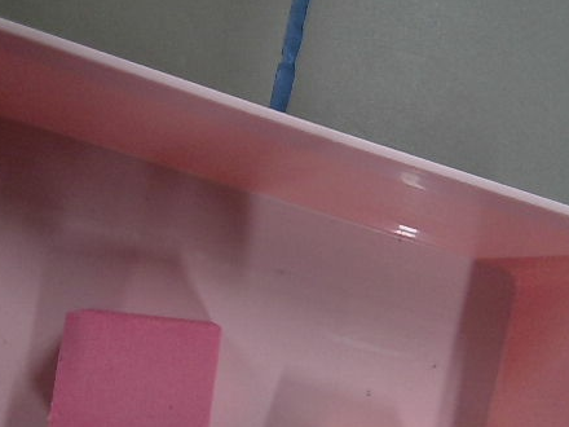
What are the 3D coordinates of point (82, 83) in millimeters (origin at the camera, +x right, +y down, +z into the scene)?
(-77, -50, 233)

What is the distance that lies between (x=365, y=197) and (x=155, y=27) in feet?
0.475

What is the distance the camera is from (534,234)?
26.7cm

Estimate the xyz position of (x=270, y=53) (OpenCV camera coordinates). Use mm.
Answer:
(-7, -87, 331)

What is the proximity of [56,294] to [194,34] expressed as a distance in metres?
0.152

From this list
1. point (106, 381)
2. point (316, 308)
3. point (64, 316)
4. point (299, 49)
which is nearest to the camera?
point (106, 381)

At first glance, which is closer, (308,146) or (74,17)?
(308,146)

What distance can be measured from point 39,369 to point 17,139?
0.113m

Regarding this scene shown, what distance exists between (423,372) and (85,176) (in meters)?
0.203

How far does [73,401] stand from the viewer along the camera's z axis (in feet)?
0.753

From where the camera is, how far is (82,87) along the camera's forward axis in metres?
0.236

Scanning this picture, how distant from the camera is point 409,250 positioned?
32.7cm

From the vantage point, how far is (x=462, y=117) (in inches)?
13.66

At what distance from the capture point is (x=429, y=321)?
0.324 metres

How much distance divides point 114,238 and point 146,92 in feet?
0.330

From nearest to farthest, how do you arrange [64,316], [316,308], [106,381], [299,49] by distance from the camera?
[106,381]
[64,316]
[316,308]
[299,49]

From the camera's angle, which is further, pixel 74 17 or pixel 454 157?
pixel 454 157

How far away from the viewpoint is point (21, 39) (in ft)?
0.686

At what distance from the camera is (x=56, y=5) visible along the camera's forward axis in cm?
31.3

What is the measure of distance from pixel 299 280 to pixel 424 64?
0.144 meters

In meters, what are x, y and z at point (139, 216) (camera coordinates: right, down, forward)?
(-0.073, 0.002, 0.304)

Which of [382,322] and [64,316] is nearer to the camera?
[64,316]

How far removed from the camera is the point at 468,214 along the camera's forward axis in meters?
0.263
